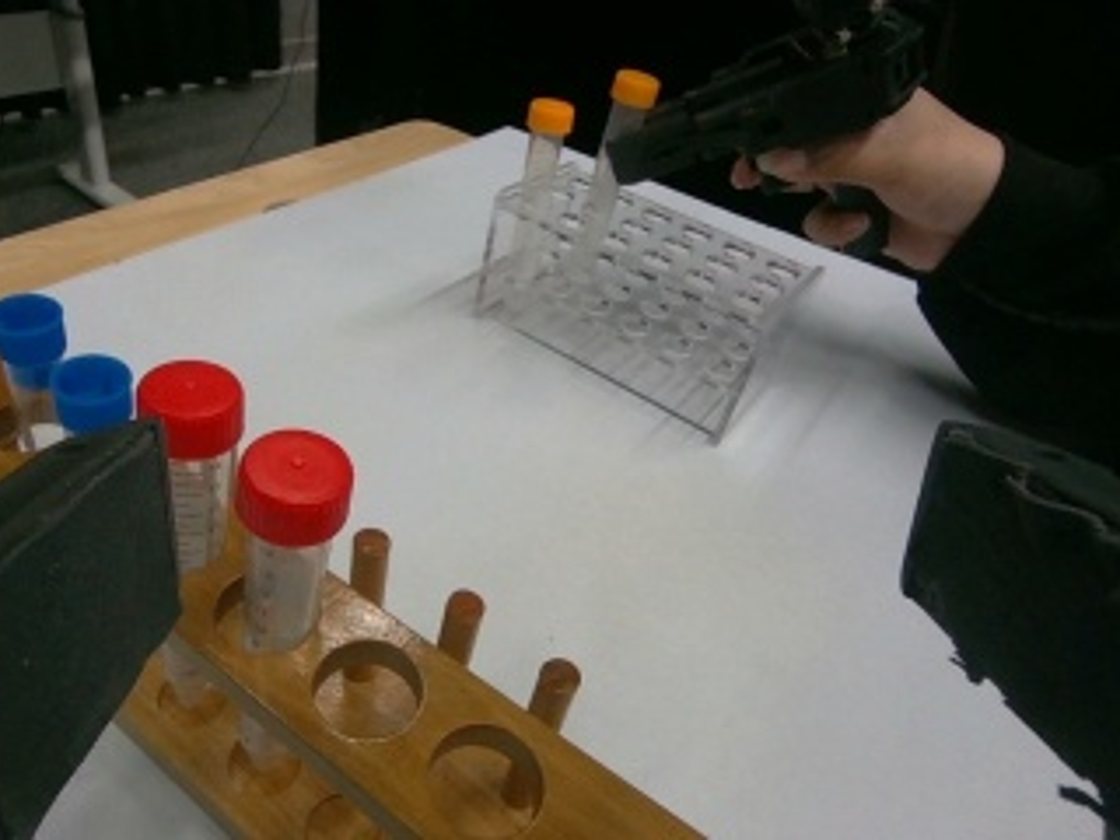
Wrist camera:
Pushing the orange cap seen at 547,117 in a straight line until it touches the red cap seen at 295,474: which way does the orange cap seen at 547,117 travel in the camera's view, right or left?
left
Would lifting the red cap seen at 295,474 straight up in the picture leave it on the left side of the image?
yes
